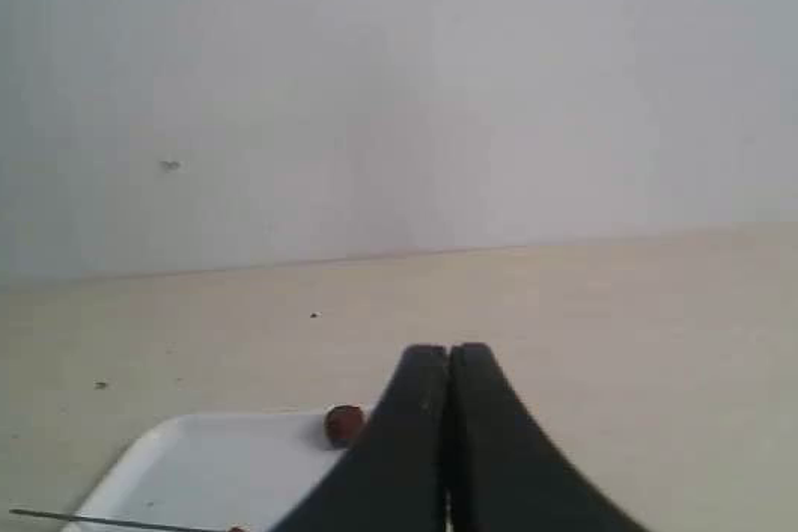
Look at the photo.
1. State the gripper-frame displacement from the fingertips to the white tray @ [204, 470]. Answer in centimetres. Leave out the unit. Positive means right and up and forward.
-14.5, -24.9, +27.4
